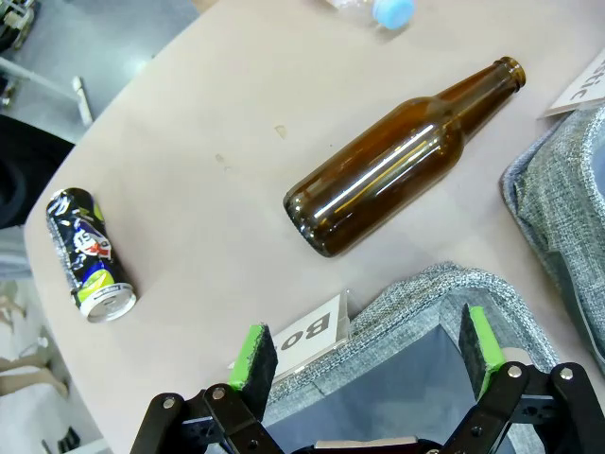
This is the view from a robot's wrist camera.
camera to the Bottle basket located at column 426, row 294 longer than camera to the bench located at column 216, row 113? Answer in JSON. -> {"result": false}
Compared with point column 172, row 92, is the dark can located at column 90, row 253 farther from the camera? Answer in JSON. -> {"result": false}
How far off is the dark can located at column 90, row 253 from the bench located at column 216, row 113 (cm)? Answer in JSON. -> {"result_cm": 17.2}
